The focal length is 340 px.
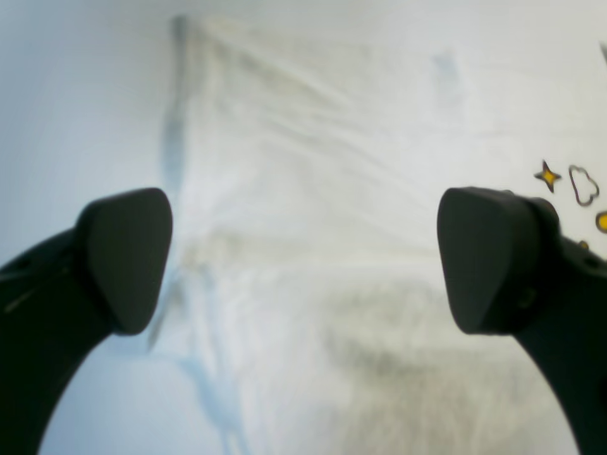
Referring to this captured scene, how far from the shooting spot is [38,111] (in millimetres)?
216

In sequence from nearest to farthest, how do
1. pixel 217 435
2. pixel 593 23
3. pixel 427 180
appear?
pixel 217 435
pixel 427 180
pixel 593 23

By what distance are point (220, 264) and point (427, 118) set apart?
0.20 meters

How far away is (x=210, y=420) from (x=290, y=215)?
0.13 m

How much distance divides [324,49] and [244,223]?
15.8 cm

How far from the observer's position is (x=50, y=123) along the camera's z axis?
216mm

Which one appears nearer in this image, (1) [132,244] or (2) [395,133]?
(1) [132,244]

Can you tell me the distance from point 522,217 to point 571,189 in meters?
0.32

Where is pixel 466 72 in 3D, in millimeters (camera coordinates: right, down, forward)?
(148, -141, 309)

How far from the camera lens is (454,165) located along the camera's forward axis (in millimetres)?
278

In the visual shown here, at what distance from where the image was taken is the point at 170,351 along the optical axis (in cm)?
19.6

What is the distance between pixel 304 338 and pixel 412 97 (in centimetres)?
21.2

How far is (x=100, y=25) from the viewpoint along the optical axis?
239 millimetres

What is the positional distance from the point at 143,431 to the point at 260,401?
0.06m

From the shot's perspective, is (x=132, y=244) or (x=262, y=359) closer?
(x=132, y=244)

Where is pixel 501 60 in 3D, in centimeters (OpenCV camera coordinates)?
(19.1, -16.2, 32.6)

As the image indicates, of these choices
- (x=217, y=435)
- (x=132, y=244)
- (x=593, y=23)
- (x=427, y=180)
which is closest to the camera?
(x=132, y=244)

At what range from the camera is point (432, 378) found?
0.23 m

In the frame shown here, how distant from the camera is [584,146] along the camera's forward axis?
12.96 inches

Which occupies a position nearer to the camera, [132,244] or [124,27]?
[132,244]

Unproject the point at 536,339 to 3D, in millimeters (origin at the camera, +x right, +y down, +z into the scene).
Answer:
(49, 23, 69)

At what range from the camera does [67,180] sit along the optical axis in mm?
209

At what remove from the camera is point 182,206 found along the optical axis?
0.718ft
